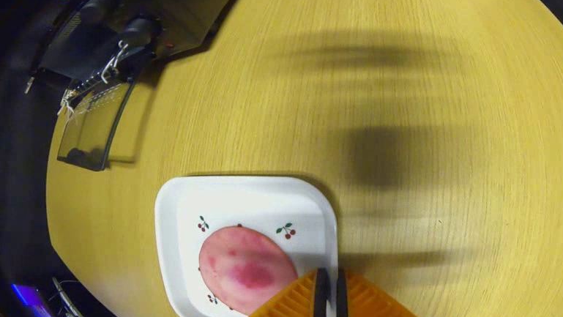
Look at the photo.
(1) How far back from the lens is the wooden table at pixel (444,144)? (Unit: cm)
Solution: 12.7 cm.
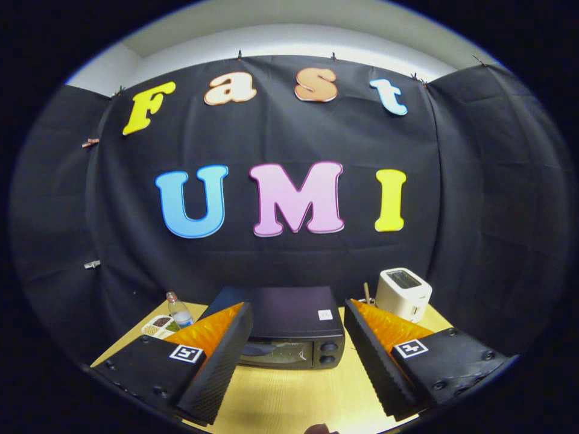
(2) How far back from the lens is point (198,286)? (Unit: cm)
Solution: 82.7 cm.
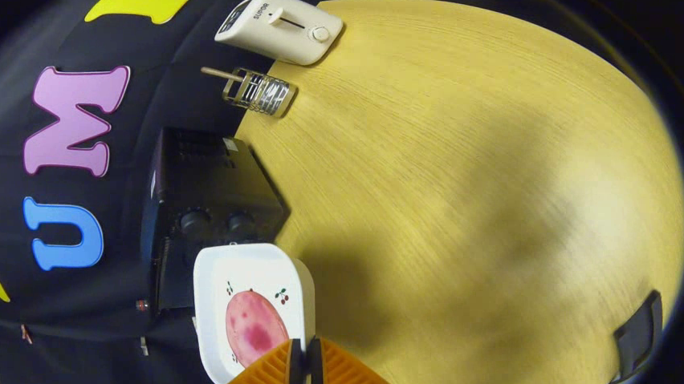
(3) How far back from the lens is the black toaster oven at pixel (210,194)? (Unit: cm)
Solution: 29.2 cm.
